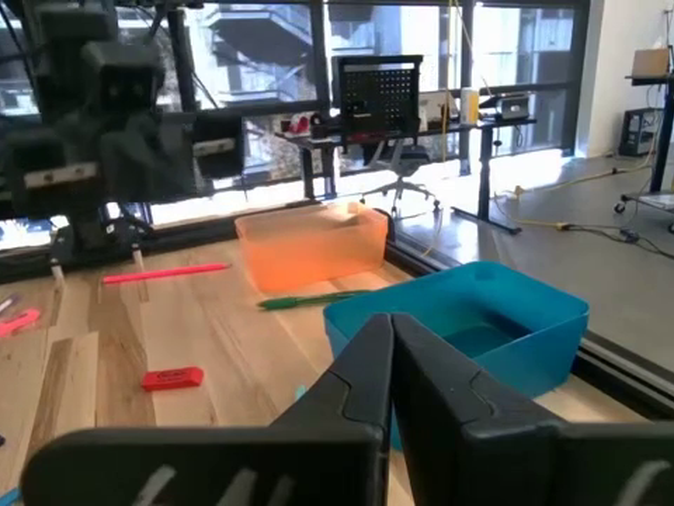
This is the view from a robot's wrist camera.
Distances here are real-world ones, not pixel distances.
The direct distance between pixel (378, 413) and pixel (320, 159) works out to twelve feet.
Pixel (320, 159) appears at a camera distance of twelve feet.
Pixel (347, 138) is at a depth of eight feet.
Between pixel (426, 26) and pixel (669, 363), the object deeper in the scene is pixel (426, 26).
